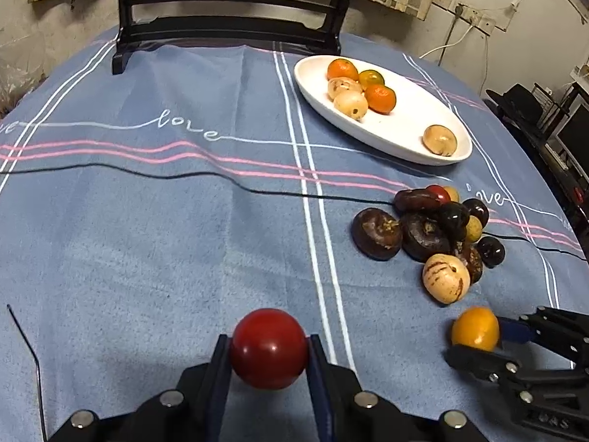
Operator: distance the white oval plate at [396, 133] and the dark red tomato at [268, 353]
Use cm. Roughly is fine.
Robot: I'd say 34 cm.
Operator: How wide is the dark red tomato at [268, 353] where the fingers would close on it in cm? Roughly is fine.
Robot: Roughly 3 cm.
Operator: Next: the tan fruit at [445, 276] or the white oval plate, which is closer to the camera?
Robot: That's the tan fruit.
